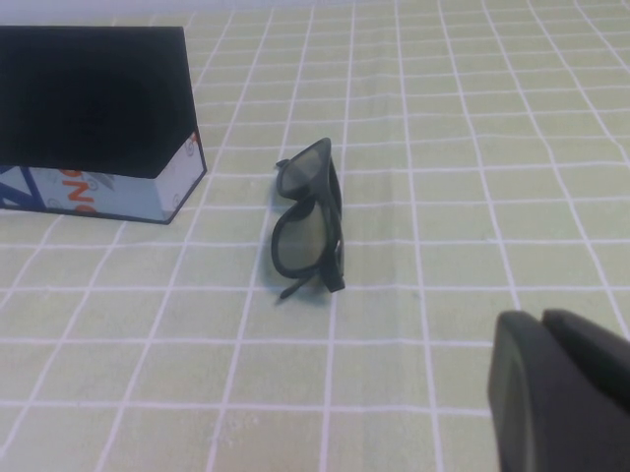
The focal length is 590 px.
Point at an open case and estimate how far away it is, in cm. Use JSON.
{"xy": [98, 124], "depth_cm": 41.2}
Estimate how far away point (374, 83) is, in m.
0.534
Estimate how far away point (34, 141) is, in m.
0.414
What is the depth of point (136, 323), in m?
0.322
